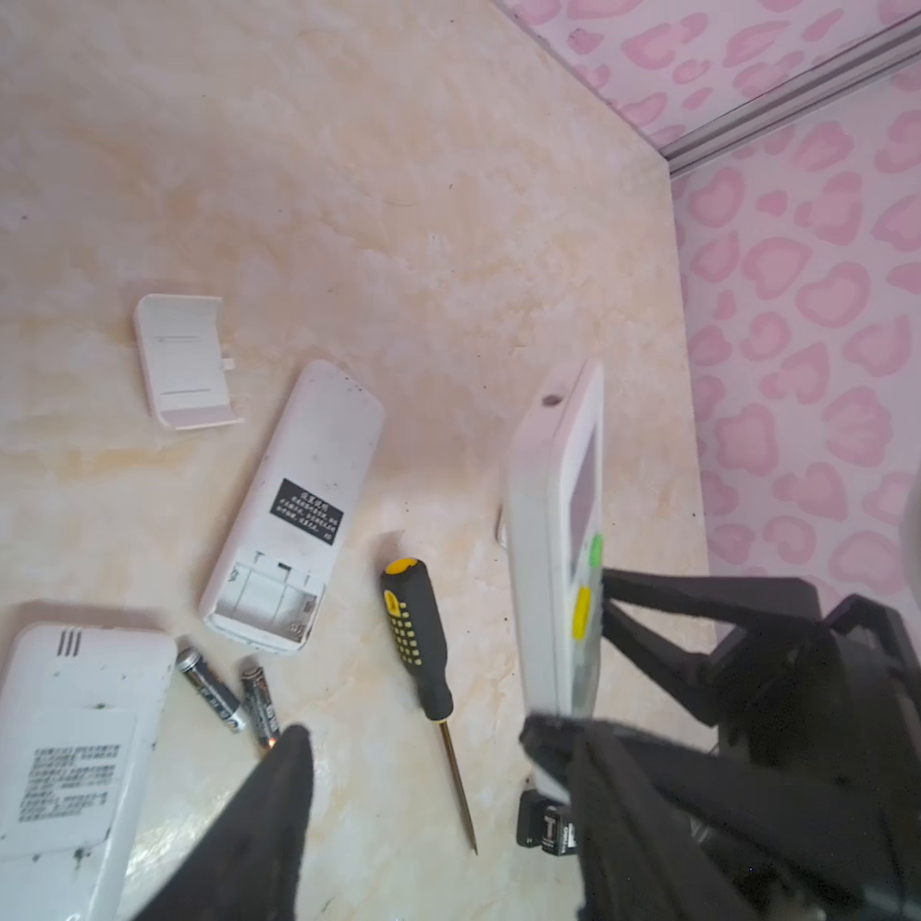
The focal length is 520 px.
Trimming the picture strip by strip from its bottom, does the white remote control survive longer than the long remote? yes
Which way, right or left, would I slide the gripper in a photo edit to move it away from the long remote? right
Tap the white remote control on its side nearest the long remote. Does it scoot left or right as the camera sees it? right
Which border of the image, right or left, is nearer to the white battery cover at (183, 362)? left
